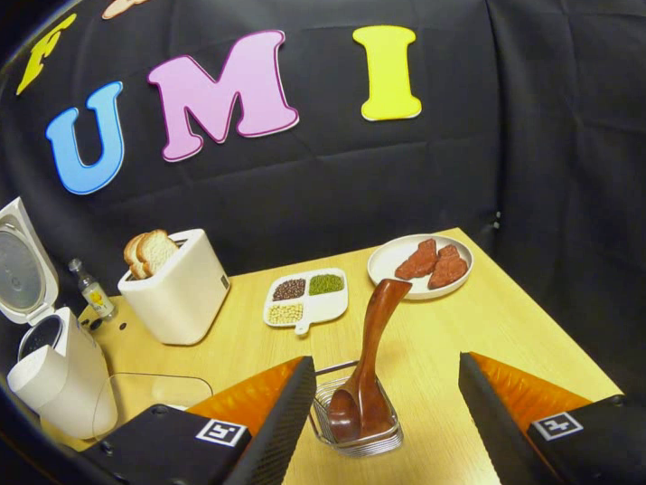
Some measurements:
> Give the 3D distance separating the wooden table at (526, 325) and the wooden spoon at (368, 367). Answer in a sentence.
The wooden table at (526, 325) and the wooden spoon at (368, 367) are 0.267 m apart.
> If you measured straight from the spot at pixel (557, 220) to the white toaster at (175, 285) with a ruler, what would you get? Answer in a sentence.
Measured in 3D, the distance from the spot at pixel (557, 220) to the white toaster at (175, 285) is 0.918 m.
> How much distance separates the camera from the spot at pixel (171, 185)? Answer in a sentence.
From the viewpoint of this photo, the spot at pixel (171, 185) is 0.680 m away.
